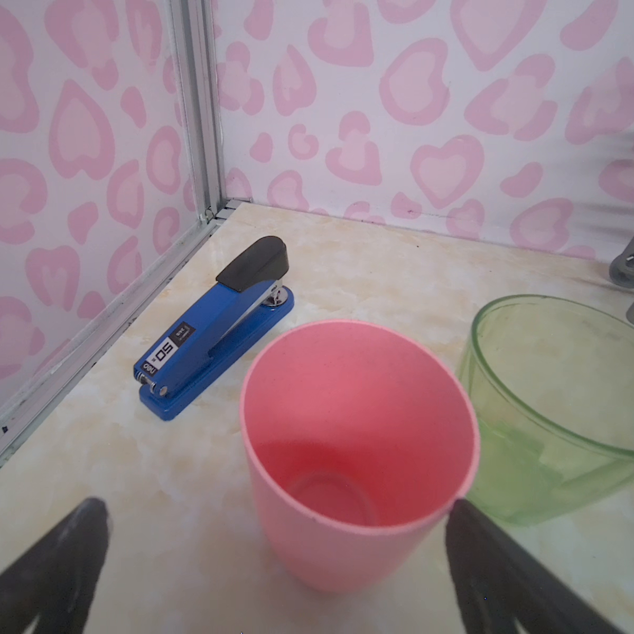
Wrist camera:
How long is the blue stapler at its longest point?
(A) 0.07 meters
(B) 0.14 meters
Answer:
B
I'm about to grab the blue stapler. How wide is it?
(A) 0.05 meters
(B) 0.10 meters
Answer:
A
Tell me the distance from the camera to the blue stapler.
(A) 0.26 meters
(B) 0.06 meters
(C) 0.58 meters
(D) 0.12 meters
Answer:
A
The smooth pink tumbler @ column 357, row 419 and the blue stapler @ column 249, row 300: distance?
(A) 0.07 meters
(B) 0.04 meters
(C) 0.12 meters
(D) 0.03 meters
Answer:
C
